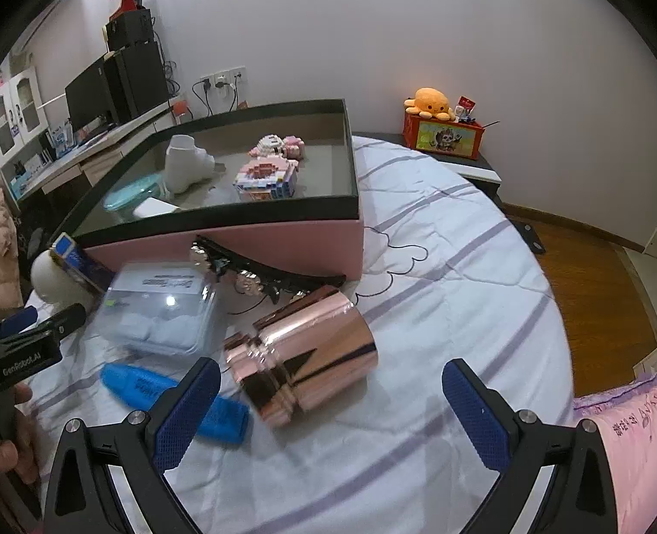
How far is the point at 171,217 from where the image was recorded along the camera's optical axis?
0.130 m

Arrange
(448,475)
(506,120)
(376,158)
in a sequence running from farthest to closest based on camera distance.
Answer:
(506,120), (376,158), (448,475)

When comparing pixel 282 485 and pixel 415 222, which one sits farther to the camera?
pixel 415 222

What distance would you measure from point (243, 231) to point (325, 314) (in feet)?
0.215

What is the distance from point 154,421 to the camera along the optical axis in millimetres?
58

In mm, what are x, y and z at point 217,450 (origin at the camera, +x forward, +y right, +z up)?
(98, -54, -87)

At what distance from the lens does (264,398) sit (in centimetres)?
8.8

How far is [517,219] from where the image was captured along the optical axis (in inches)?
51.52

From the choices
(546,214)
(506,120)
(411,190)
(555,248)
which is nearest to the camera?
(411,190)

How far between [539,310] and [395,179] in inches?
6.73

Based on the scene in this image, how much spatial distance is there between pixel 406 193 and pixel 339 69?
109.6cm

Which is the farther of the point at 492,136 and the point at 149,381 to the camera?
the point at 492,136

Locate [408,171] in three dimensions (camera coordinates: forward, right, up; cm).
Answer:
(25.0, 8.0, 9.8)

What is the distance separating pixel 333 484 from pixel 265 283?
103 millimetres

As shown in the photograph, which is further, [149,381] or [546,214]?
[546,214]

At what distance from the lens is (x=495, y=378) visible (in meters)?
0.113

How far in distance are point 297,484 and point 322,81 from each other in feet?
4.308

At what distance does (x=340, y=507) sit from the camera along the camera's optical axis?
7.9 cm

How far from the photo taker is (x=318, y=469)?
0.092m

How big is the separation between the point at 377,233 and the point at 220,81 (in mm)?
1315

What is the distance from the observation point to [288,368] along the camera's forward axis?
0.092 meters

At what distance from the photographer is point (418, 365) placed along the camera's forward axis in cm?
12.4

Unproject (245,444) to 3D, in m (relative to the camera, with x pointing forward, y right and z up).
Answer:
(0.100, -0.040, -0.082)
